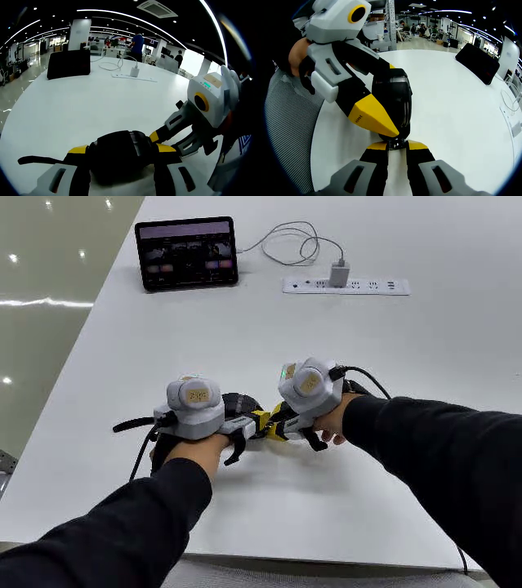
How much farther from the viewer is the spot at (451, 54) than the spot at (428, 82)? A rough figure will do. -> 16 cm
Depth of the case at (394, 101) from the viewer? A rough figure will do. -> 8 cm
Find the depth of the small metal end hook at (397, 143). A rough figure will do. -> 11 cm
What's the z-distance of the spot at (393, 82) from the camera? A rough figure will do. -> 8 cm
